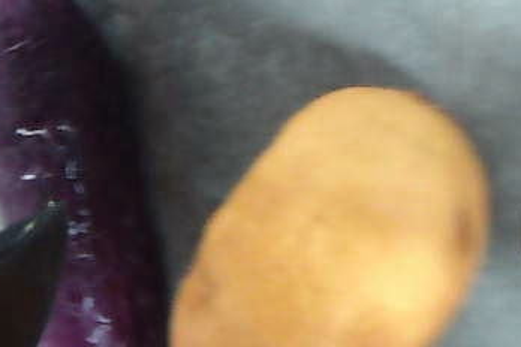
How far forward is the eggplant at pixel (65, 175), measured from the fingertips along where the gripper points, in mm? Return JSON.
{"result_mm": 58}
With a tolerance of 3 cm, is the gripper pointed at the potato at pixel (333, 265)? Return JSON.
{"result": true}
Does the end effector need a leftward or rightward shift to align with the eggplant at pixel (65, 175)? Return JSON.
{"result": "left"}
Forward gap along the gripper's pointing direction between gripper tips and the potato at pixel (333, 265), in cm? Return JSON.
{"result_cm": 0.8}
